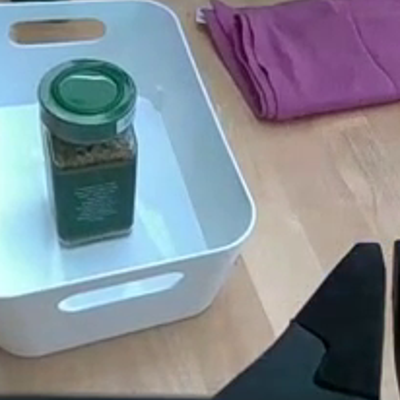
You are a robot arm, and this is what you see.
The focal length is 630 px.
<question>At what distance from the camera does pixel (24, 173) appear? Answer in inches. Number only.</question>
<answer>16.5</answer>
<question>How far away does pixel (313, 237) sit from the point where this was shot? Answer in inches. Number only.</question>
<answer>16.3</answer>
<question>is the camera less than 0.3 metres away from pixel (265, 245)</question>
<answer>No.</answer>
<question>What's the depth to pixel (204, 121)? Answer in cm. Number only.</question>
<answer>37.1</answer>
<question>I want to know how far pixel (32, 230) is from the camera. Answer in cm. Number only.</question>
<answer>39.5</answer>
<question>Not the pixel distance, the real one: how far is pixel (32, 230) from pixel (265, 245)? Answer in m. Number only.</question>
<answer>0.139</answer>
